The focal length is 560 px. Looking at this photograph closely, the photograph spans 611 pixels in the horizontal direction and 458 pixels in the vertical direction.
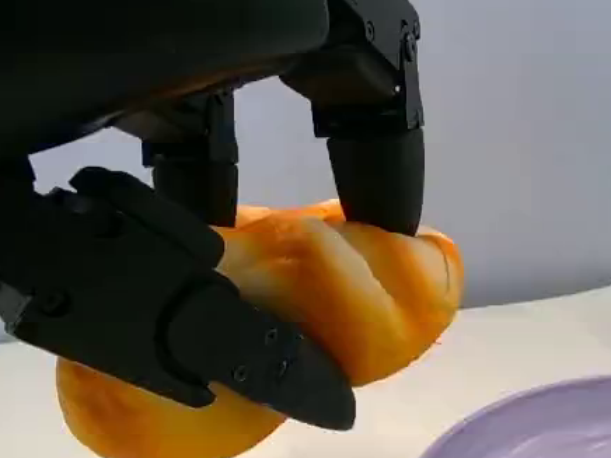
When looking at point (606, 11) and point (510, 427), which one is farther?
point (606, 11)

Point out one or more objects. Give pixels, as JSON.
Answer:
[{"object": "golden twisted bread roll", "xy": [303, 314]}]

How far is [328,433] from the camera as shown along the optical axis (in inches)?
10.95

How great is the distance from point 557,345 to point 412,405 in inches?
4.21

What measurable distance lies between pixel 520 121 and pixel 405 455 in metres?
0.273

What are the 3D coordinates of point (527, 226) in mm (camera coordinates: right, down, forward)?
(176, -2, 429)

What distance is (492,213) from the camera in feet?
1.409

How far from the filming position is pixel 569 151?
412 millimetres

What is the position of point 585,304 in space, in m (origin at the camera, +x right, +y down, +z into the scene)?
(0.202, 0.055, 0.391)

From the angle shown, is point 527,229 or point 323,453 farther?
point 527,229

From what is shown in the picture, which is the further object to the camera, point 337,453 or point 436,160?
point 436,160

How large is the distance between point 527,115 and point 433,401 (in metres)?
0.237

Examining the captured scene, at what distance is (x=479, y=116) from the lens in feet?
1.357

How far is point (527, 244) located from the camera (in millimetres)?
432

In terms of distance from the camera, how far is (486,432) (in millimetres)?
215

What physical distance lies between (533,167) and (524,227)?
48 mm

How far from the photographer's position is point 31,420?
1.118 feet

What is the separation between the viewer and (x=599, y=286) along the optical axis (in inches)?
17.08
